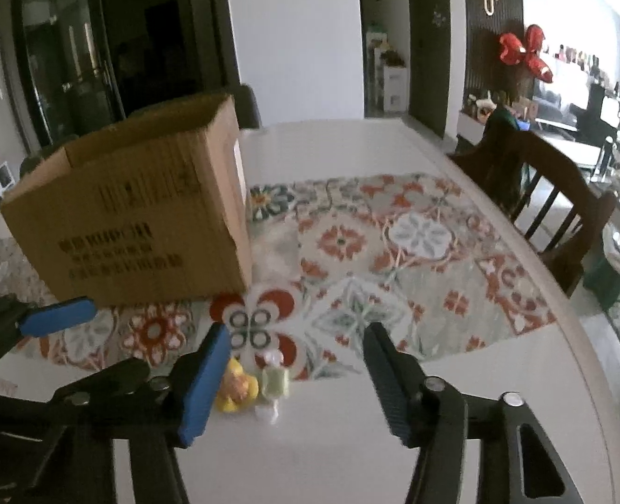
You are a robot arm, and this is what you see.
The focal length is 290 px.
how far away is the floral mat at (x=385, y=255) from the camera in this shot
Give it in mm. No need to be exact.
281

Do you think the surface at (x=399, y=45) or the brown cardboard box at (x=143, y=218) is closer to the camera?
brown cardboard box at (x=143, y=218)

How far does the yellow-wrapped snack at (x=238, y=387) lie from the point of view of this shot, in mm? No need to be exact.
172

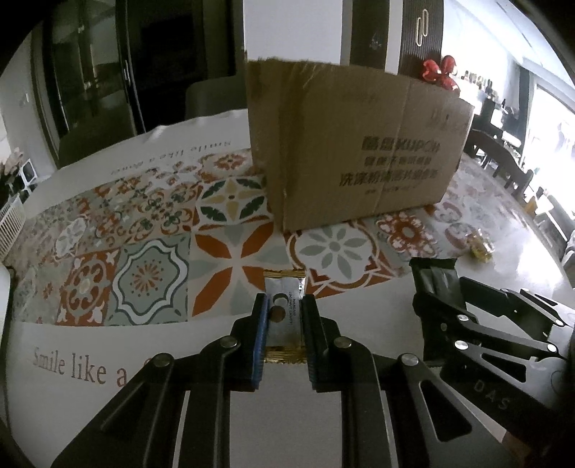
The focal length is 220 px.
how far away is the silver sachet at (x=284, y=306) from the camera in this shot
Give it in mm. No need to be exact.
109

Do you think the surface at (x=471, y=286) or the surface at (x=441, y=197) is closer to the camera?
surface at (x=471, y=286)

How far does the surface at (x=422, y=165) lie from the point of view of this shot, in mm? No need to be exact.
184

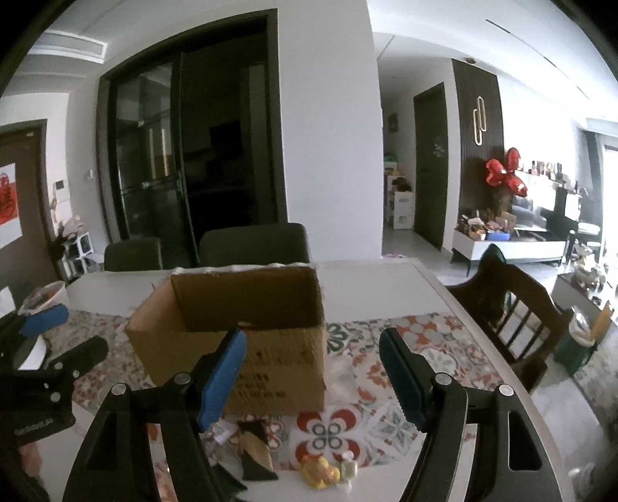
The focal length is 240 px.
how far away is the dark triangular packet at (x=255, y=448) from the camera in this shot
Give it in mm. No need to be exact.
210

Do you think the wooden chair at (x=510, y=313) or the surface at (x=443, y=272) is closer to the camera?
wooden chair at (x=510, y=313)

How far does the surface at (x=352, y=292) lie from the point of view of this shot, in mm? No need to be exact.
551

